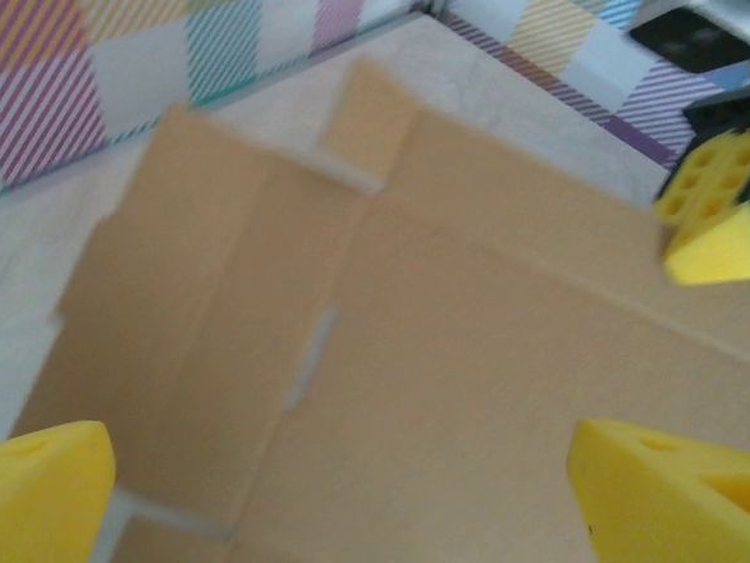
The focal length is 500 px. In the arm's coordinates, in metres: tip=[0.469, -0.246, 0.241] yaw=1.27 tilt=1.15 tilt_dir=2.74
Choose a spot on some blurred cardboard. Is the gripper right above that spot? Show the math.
Blurred cardboard: pixel (446, 358)
Spot straight below the gripper: (272, 551)
Gap right in the picture ≈ 0.058 m
Gap up in the picture ≈ 0.061 m
Picture right, in the arm's axes = (cos(yaw), sin(yaw)) = (cos(1.27), sin(1.27)) = (0.296, 0.955)
Picture up, in the arm's axes = (-sin(yaw), cos(yaw)) = (-0.955, 0.296)
Move = gap right * picture right + gap up * picture up = 0.058 * (0.296, 0.955) + 0.061 * (-0.955, 0.296) = (-0.041, 0.073) m
Target = tip + move = (0.469, -0.246) + (-0.041, 0.073) = (0.428, -0.173) m
Length of the move = sqrt((-0.041)^2 + 0.073^2) = 0.084 m
Lined up (within 0.02 m)? 0.084 >= 0.02, so no
